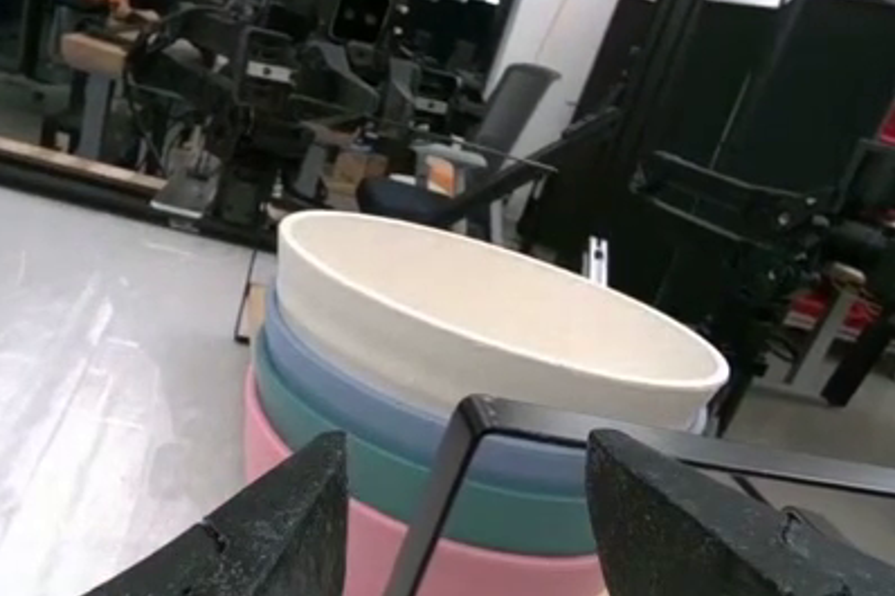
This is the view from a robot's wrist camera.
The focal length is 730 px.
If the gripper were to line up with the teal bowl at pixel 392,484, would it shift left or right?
left

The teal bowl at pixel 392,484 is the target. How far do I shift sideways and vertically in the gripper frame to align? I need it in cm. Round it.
left 1 cm, down 6 cm

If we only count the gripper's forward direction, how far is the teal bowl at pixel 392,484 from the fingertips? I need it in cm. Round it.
about 9 cm

